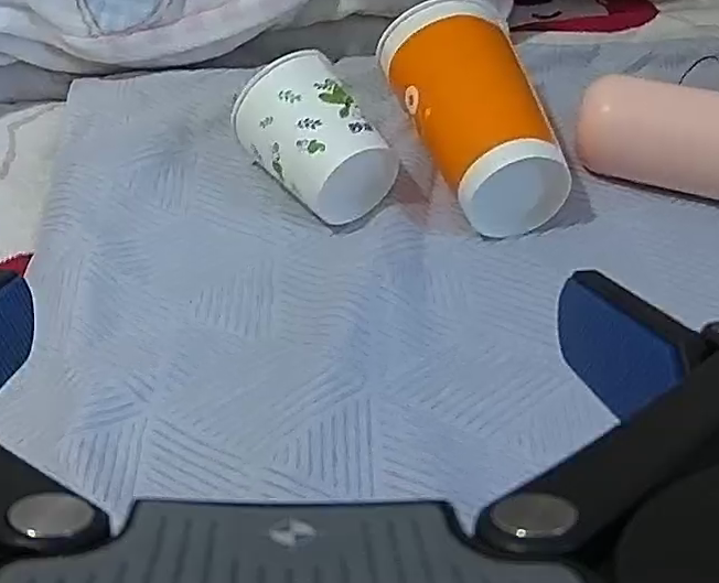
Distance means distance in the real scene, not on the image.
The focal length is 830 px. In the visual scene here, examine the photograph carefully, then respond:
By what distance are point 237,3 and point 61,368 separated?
0.272 metres

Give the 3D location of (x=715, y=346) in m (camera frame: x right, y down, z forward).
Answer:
(0.046, 0.009, 0.101)

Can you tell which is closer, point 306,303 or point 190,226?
point 306,303

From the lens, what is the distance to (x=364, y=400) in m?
0.373

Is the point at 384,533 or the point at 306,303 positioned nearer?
the point at 384,533

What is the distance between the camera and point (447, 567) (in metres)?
0.063

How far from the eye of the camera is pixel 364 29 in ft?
1.798

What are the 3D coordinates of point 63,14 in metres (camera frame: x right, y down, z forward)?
(-0.200, -0.181, 0.506)

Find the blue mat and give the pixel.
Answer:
[277,343]

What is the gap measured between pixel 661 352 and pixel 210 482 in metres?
0.264

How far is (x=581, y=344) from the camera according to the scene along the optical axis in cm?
13.7

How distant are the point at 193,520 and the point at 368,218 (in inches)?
15.48

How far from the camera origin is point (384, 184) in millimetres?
446

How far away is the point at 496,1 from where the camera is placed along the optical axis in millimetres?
575

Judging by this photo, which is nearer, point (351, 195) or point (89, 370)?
point (89, 370)

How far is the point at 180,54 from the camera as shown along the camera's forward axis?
53.0 cm

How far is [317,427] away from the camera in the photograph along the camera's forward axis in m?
0.363
